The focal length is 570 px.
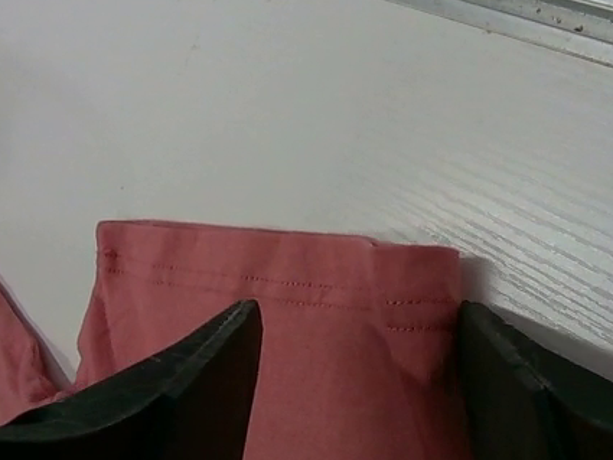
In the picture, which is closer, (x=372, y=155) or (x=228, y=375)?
(x=228, y=375)

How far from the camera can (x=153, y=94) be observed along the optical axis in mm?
258

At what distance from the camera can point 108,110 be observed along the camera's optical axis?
278 mm

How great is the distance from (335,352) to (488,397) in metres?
0.068

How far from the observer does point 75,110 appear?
30.0 centimetres

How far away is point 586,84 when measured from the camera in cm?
13.7

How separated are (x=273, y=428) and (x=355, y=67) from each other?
0.119 metres

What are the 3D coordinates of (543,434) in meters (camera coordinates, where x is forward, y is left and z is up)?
(0.069, -0.030, -0.026)

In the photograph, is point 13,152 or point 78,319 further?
point 13,152

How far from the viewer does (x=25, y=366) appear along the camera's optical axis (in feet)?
0.908

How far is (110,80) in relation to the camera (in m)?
0.283

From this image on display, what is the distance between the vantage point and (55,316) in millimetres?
278

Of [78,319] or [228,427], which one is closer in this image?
[228,427]

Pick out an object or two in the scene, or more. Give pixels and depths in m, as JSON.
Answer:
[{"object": "sleeve hem", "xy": [297, 261], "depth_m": 0.182}]

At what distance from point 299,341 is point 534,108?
3.77 inches

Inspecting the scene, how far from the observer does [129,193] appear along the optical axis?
0.256 m

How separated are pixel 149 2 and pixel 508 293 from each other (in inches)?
8.63

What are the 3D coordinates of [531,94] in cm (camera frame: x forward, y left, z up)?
(14.6, -6.0, 3.6)
